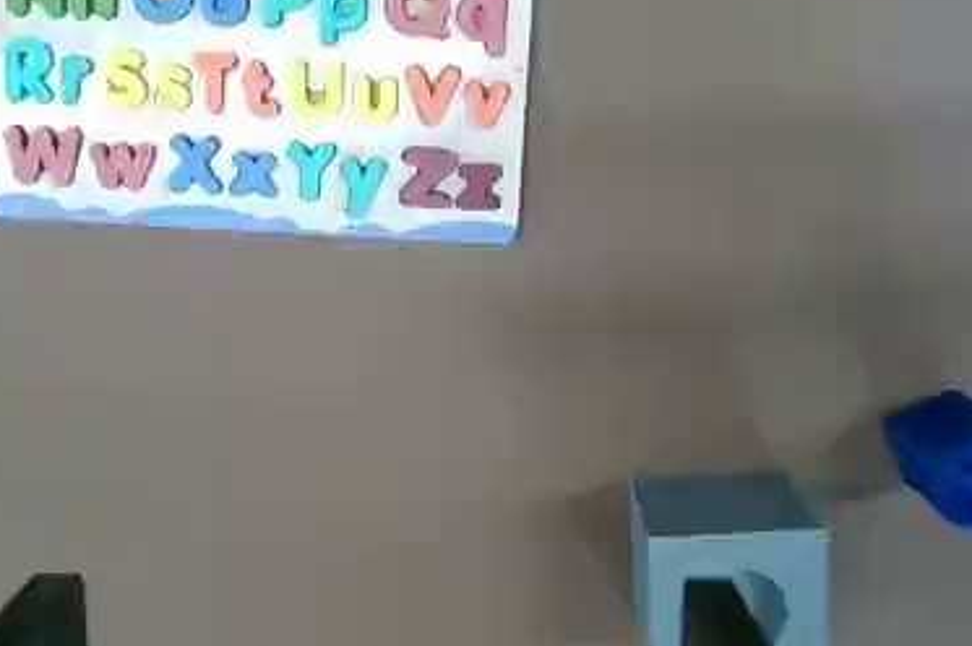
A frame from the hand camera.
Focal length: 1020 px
Measured left/right from the fingertips, the grey cube-shaped block at pixel (743, 530) sits 6 inches right.
Seen from the camera, the grey cube-shaped block at pixel (743, 530) lies at a depth of 20 inches.
